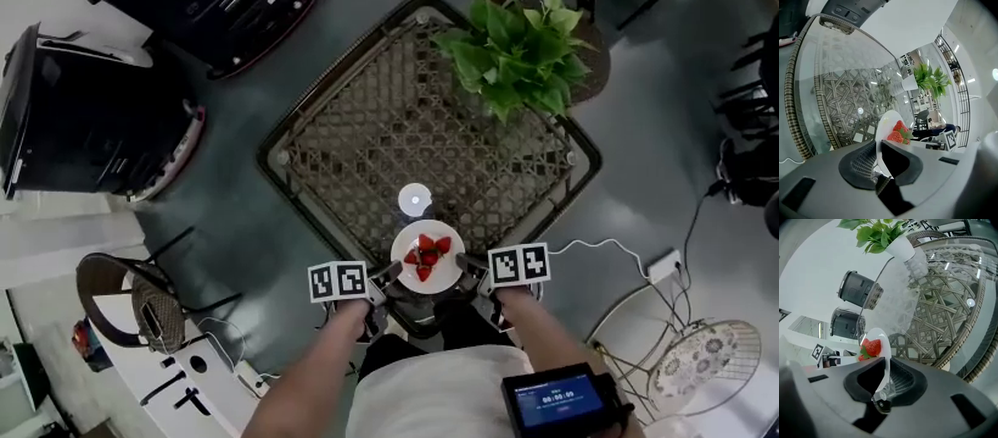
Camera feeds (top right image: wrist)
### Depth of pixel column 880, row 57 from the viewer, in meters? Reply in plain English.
In camera coordinates, pixel column 880, row 57 has a depth of 0.282 m.

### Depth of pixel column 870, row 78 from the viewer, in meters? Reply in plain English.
In camera coordinates, pixel column 870, row 78 has a depth of 0.191 m.

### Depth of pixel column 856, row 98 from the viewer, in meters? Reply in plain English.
In camera coordinates, pixel column 856, row 98 has a depth of 0.140 m.

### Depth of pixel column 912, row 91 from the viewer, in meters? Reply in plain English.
In camera coordinates, pixel column 912, row 91 has a depth of 1.352 m.

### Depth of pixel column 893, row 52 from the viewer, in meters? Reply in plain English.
In camera coordinates, pixel column 893, row 52 has a depth of 2.033 m.

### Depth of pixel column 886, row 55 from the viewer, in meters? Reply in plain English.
In camera coordinates, pixel column 886, row 55 has a depth of 0.356 m.

